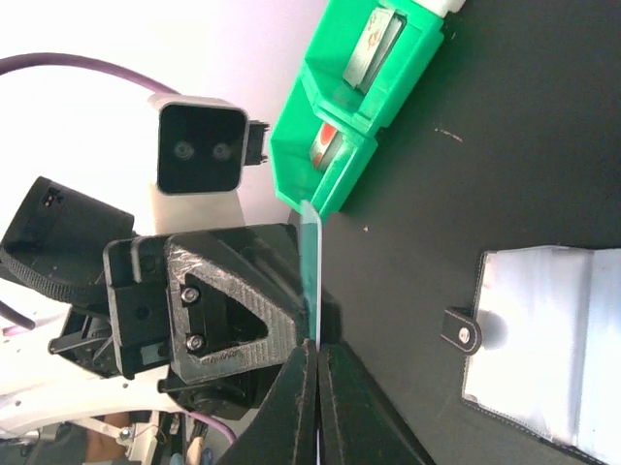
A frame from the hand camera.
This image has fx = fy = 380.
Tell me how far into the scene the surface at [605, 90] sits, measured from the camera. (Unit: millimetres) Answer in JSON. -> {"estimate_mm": 208}
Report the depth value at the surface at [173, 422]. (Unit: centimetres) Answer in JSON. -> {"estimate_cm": 121.3}
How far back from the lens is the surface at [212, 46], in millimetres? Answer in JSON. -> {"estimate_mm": 588}
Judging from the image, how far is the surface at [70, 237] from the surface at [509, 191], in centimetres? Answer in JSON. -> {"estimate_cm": 27.3}
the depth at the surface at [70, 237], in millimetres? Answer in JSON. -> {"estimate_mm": 214}
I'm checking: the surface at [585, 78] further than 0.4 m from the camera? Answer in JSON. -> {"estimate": false}
